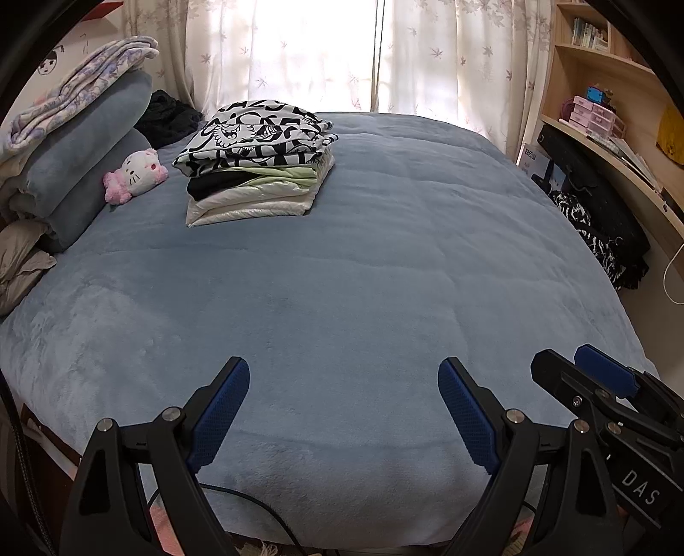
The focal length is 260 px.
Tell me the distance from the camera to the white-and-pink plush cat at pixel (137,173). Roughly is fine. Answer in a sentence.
The camera is 55cm from the white-and-pink plush cat at pixel (137,173).

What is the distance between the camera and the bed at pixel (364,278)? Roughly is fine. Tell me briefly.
Estimated at 38cm.

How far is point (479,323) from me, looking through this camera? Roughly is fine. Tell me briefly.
Roughly 32cm from the viewpoint.

